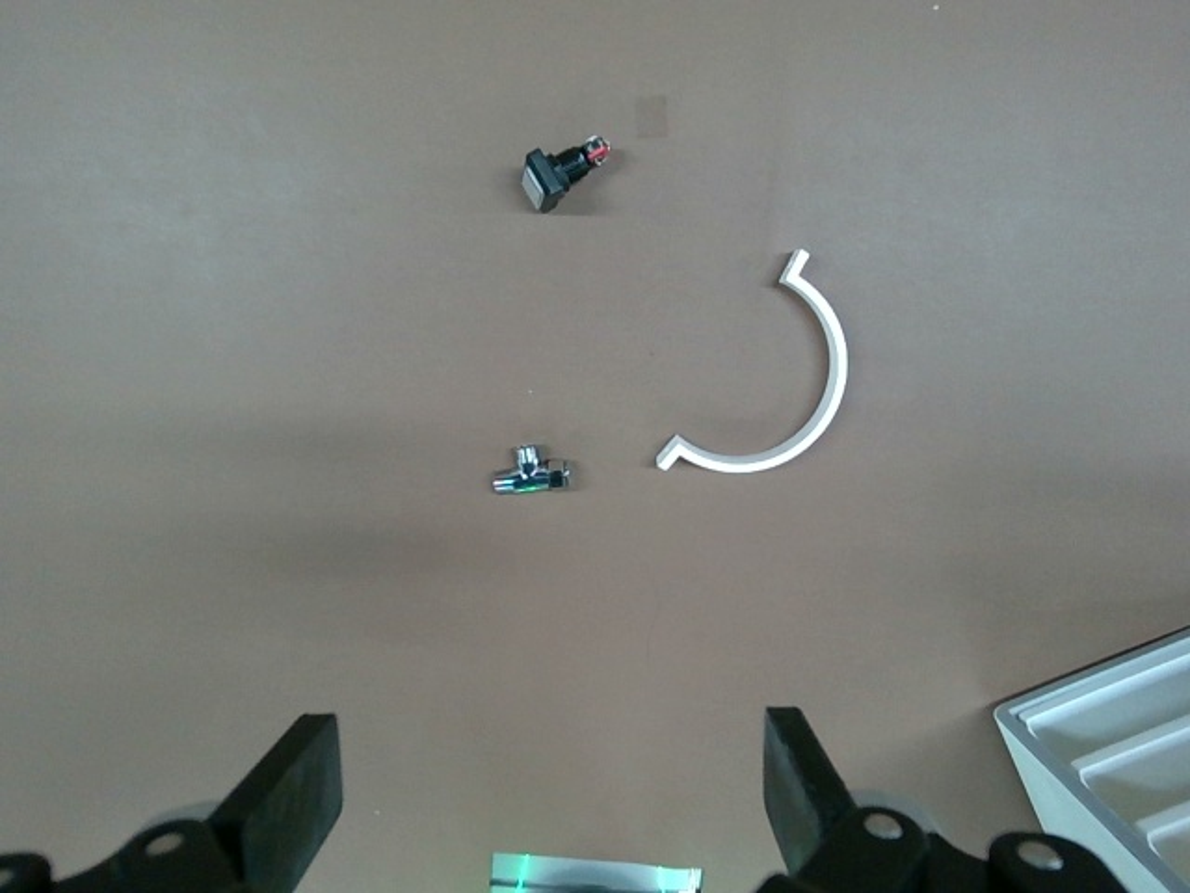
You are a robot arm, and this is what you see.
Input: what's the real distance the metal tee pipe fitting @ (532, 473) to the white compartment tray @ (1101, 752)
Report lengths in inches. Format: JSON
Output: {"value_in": 18.7}
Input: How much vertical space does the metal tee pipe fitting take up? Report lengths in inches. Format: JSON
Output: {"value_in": 0.7}
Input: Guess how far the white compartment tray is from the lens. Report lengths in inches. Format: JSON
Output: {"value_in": 21.0}
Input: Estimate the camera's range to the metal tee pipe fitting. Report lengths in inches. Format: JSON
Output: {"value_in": 22.4}
